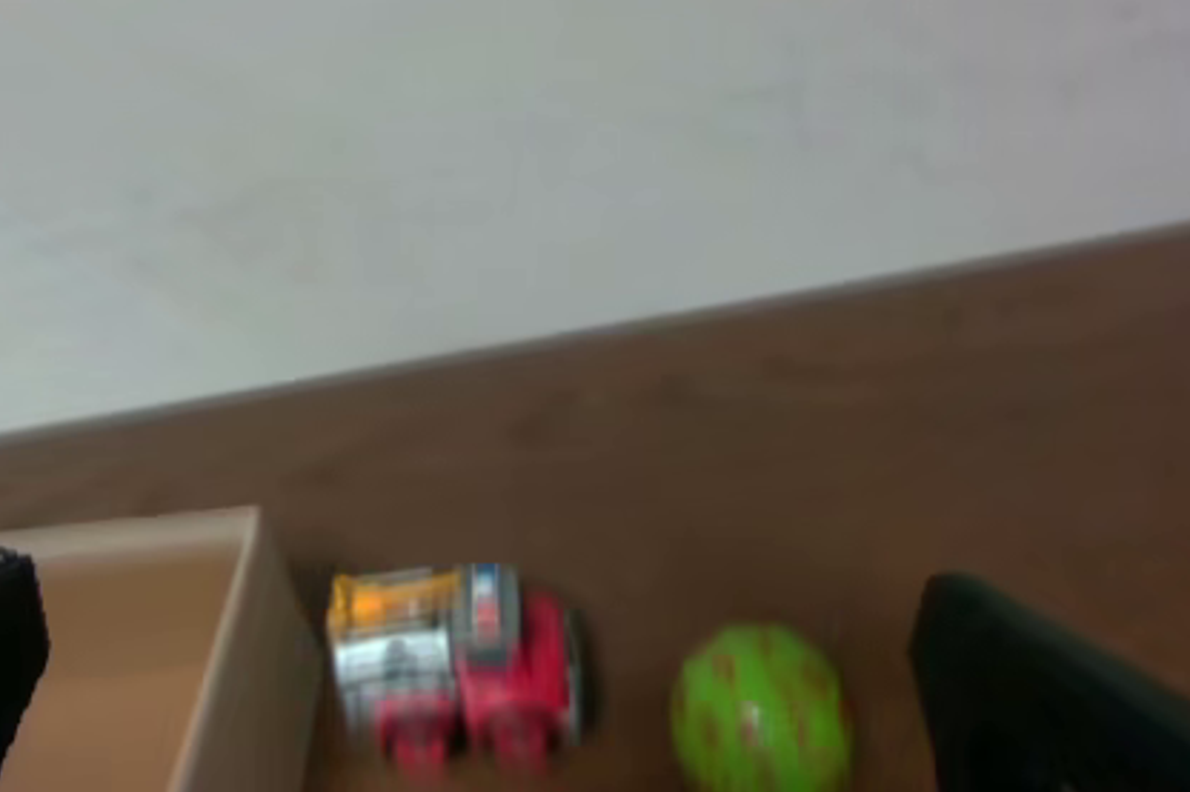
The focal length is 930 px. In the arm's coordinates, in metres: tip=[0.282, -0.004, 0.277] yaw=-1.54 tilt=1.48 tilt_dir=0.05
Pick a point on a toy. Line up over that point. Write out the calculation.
Toy: pixel (759, 719)
Spot straight below the gripper: below the picture
Gap right in the picture ≈ 0.046 m
Gap up in the picture ≈ 0.146 m
Picture right, in the arm's axes = (cos(yaw), sin(yaw)) = (cos(-1.54), sin(-1.54)) = (0.031, -1.000)
Picture up, in the arm's axes = (-sin(yaw), cos(yaw)) = (1.000, 0.031)
Move = gap right × picture right + gap up × picture up = 0.046 × (0.031, -1.000) + 0.146 × (1.000, 0.031) = (0.147, -0.041) m
New position = tip + move = (0.282, -0.004) + (0.147, -0.041) = (0.429, -0.045) m
Length of the move = √(0.147² + (-0.041)²) = 0.153 m
Lined up before the move (within 0.02 m)? 0.153 ≥ 0.02, so no
